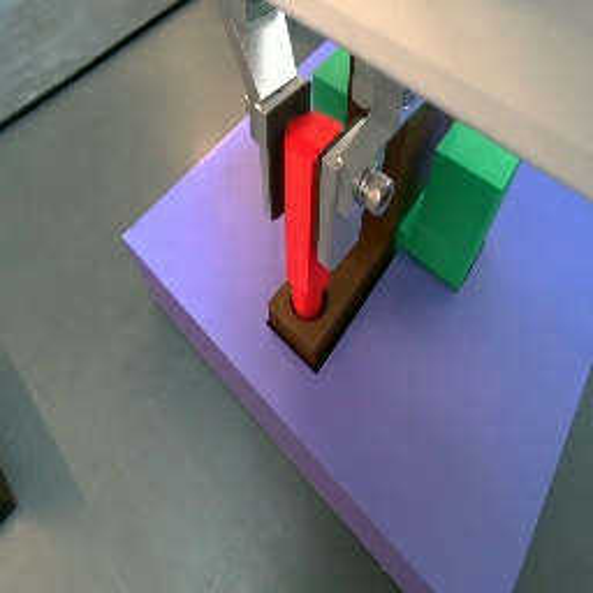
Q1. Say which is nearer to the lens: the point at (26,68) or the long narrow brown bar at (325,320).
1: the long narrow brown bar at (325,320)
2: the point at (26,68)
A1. 1

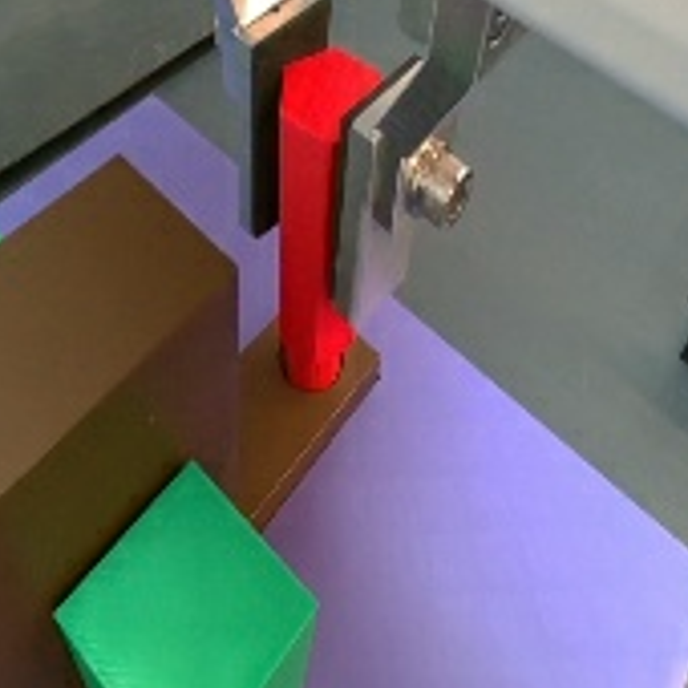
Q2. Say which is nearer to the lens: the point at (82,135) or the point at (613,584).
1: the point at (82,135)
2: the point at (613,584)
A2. 2

